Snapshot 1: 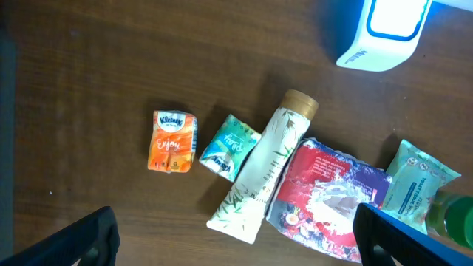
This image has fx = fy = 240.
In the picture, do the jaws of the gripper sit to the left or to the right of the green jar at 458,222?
Left.

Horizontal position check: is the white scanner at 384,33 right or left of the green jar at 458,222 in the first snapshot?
Left.

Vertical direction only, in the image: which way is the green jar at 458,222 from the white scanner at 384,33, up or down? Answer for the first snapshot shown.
Down.

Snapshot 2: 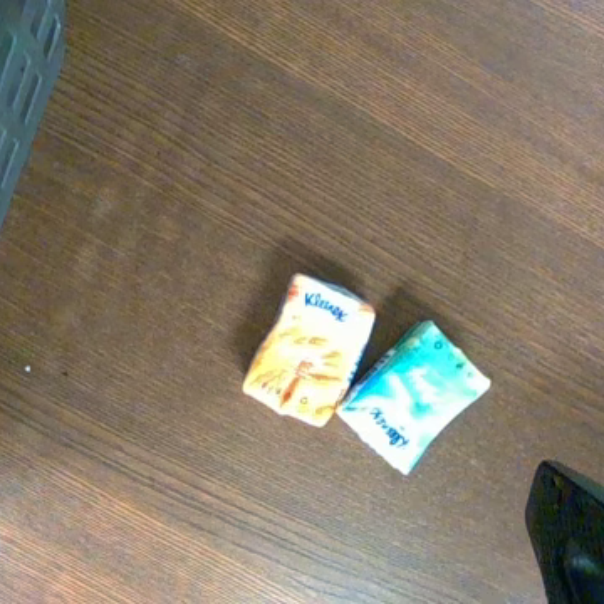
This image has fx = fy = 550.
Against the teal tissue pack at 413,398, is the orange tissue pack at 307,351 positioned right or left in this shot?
Left.

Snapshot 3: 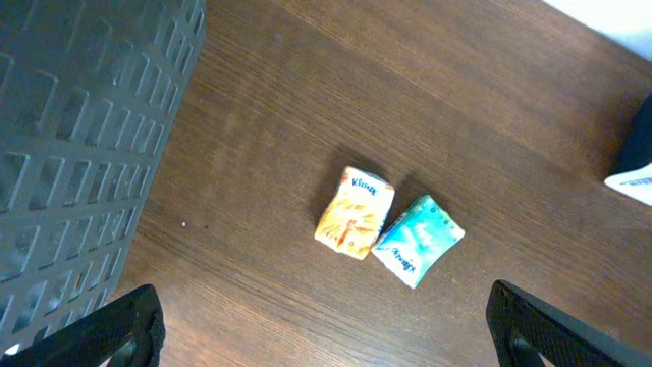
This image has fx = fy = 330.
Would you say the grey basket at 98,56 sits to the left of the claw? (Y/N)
Y.

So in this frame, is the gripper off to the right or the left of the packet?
Left.

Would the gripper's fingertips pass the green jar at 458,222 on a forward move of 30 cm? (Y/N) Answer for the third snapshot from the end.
Y.

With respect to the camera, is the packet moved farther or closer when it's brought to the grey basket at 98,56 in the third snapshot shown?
Closer.

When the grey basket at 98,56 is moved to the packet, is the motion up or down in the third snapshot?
Down.

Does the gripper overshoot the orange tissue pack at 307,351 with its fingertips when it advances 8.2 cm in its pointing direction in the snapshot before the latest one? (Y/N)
N.

